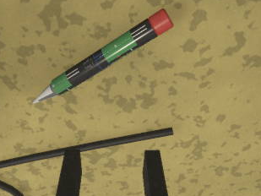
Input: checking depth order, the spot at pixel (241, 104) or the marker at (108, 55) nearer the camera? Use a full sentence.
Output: Between the spot at pixel (241, 104) and the marker at (108, 55), the lens is nearest to the marker at (108, 55).
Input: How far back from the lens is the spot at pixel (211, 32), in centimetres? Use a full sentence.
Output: From the viewpoint of this photo, the spot at pixel (211, 32) is 18.2 centimetres away.
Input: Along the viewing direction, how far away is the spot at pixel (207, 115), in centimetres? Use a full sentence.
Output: The range from the camera to the spot at pixel (207, 115) is 22.7 centimetres.
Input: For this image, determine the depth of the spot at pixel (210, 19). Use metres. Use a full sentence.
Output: The z-distance from the camera to the spot at pixel (210, 19) is 0.177 metres.
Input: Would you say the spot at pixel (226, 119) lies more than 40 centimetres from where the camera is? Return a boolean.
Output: False
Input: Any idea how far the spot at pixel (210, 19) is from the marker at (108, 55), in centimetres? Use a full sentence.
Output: distance from the spot at pixel (210, 19) to the marker at (108, 55) is roughly 7.1 centimetres
